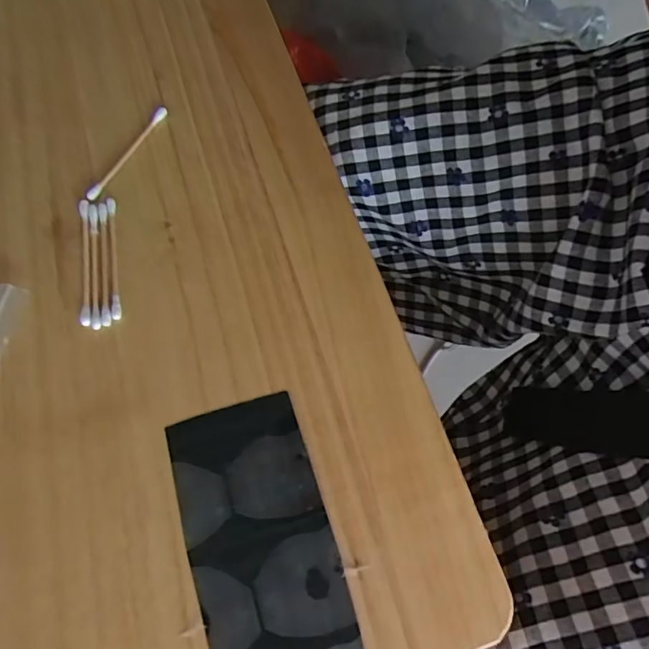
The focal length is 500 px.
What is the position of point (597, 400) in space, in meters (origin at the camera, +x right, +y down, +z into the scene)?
(0.148, 0.041, 0.272)

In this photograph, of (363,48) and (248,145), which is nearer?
(248,145)

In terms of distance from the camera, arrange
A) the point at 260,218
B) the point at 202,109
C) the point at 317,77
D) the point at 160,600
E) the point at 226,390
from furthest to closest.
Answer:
1. the point at 317,77
2. the point at 202,109
3. the point at 260,218
4. the point at 226,390
5. the point at 160,600

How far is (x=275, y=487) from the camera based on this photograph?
227mm

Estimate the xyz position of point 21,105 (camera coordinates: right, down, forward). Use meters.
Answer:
(-0.179, -0.129, 0.296)

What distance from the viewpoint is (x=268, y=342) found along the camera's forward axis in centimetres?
25.0

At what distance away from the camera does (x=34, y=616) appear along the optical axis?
208 mm

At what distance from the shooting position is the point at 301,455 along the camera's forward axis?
232 millimetres

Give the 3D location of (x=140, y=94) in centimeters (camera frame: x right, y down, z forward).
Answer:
(-11.2, -14.1, 30.6)

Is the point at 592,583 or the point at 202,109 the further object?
the point at 202,109

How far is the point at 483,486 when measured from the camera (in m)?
0.292

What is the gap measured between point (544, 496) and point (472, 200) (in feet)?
0.561

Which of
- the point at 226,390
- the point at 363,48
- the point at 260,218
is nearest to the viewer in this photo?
the point at 226,390

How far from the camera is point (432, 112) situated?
29.1 cm

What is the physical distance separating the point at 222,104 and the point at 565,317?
0.239 m

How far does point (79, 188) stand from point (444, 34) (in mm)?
565

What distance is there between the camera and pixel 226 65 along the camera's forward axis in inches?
12.48

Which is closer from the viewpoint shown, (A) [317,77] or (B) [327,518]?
(B) [327,518]

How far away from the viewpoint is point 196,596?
0.211 metres

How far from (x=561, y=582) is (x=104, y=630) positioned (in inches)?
7.95

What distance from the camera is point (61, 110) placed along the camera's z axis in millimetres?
299

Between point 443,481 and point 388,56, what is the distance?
0.669 metres

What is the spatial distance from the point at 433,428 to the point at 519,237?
14.3 centimetres
